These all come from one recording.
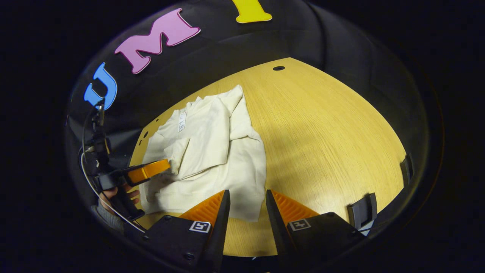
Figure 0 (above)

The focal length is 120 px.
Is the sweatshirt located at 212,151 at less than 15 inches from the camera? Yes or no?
yes

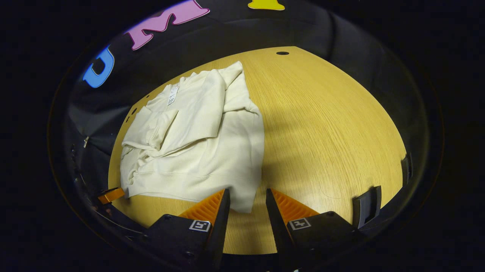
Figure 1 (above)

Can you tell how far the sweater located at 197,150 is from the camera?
8.1 inches

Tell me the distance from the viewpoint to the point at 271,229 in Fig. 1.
4.7 inches

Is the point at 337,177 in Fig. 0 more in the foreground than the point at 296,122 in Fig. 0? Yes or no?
yes

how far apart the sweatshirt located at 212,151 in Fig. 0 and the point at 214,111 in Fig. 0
5.2 inches

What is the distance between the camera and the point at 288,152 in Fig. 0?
8.8 inches

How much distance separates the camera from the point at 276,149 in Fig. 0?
9.3 inches

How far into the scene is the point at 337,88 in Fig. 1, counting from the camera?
8.3 inches

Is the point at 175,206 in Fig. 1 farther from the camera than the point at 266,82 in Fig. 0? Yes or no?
no

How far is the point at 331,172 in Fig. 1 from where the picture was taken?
5.4 inches

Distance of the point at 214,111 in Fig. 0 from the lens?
12.4 inches

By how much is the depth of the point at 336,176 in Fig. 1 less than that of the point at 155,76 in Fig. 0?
10.3 inches

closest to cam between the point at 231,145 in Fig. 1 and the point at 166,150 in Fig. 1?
the point at 231,145 in Fig. 1

